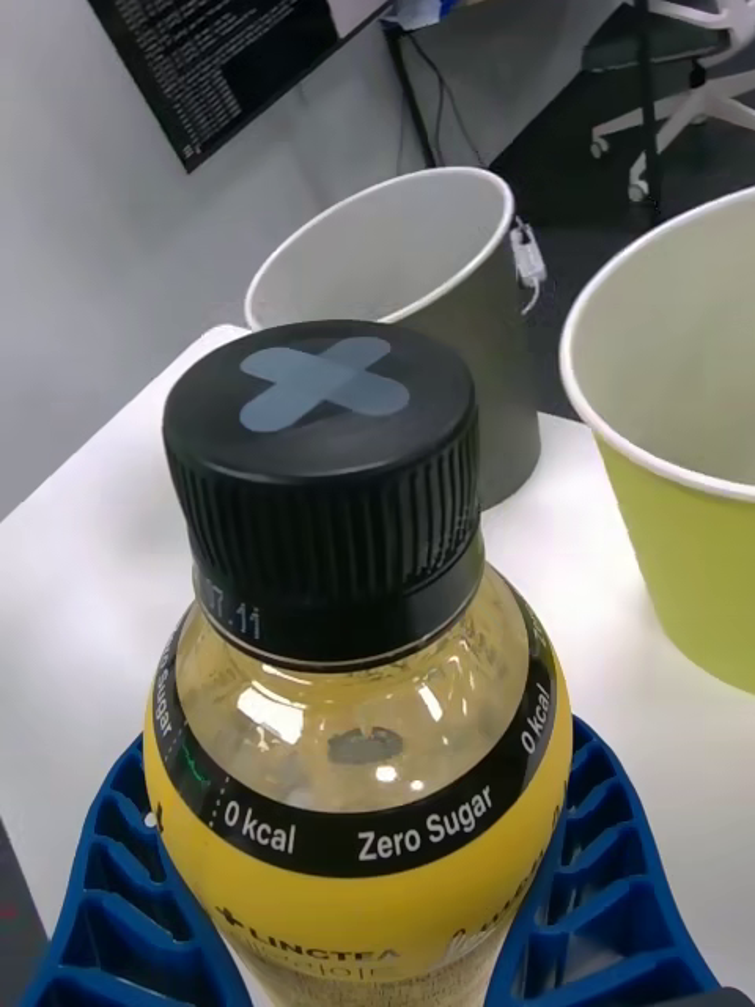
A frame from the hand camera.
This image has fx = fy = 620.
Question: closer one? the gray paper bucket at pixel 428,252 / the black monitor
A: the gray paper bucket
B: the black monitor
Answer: A

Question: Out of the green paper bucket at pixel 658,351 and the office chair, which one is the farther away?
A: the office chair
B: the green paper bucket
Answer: A

